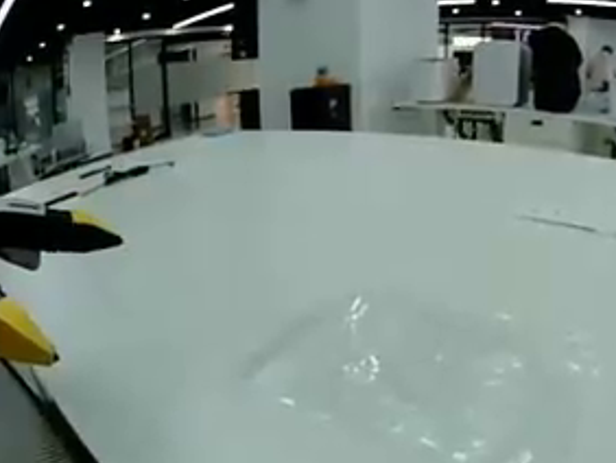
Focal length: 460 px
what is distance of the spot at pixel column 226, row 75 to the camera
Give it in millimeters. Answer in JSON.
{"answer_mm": 5330}
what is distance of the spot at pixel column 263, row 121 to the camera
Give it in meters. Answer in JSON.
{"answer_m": 3.175}
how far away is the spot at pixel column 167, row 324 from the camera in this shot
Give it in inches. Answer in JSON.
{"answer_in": 16.4}
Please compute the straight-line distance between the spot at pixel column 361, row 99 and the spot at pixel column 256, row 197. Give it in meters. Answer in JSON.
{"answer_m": 1.977}
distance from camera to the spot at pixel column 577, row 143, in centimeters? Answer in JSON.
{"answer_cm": 219.4}
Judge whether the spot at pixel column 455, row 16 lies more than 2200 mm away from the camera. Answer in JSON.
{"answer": true}
